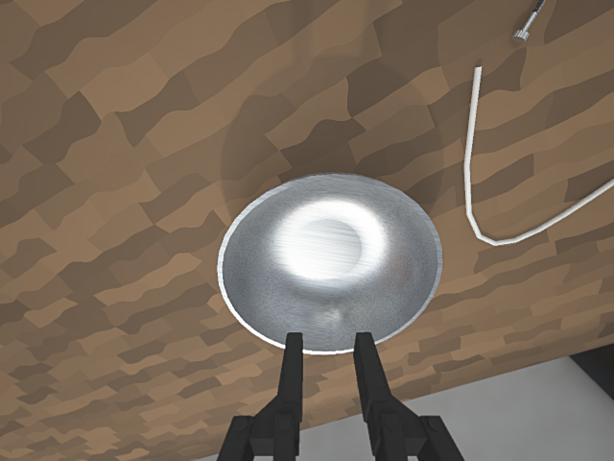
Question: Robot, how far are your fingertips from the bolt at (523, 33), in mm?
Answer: Measured at the fingertips, my distance to the bolt at (523, 33) is 194 millimetres.

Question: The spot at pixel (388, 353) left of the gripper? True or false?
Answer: False.

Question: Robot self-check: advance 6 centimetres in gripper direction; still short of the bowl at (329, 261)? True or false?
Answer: True.

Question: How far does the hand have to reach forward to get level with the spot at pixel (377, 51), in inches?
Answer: To be level with the spot at pixel (377, 51), the gripper must still advance 3.9 inches.

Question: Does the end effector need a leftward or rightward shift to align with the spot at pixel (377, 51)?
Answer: From the hand's current position, the spot at pixel (377, 51) is to the right.

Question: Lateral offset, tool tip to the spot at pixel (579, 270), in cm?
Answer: The side offset from the fingertips to the spot at pixel (579, 270) works out to 22.7 centimetres to the right.

